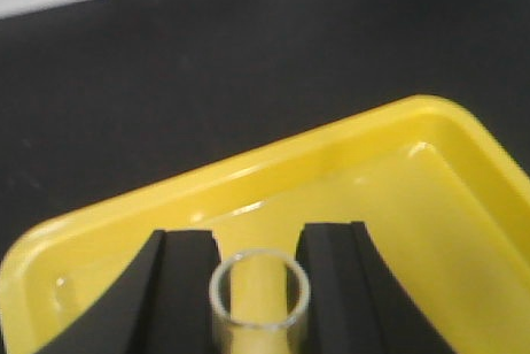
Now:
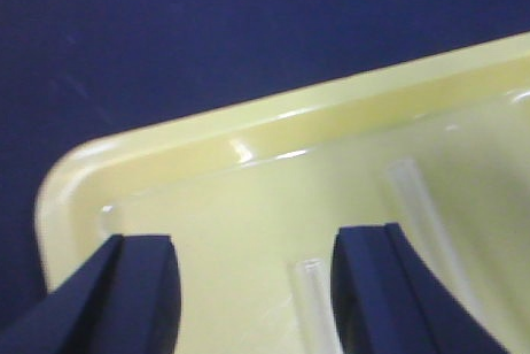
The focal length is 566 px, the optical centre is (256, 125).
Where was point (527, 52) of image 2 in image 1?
[411, 111]
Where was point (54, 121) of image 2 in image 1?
[11, 211]
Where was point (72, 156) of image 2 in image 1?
[27, 237]
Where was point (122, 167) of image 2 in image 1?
[72, 241]
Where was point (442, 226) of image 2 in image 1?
hidden
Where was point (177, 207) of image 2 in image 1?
hidden
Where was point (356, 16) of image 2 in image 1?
[271, 97]
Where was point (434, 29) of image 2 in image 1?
[338, 101]
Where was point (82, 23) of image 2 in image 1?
[33, 125]
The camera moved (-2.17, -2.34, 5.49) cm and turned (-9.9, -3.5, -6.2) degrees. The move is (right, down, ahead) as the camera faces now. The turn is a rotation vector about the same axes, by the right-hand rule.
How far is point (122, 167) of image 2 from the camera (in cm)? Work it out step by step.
In image 1: (72, 241)
Lens distortion: small
With the camera's turn undone = (72, 241) rotated by (9.9, 3.5, 6.2) degrees = (107, 123)
Shift in y = 123 - 167 = -44 px
Pixels from centre = 123 - 125 = -2 px
Depth = (focal length · move down - pixels from centre · move ahead) / shift = (566 · (-2.34) - (-2) · 5.49) / (-44) = (-1324.44 - (-10.98)) / (-44) = -1313.46 / (-44) = 29.9 cm
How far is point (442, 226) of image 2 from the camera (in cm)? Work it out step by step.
In image 1: hidden, so can't triangulate
Depth by eye ≈ 32.5 cm
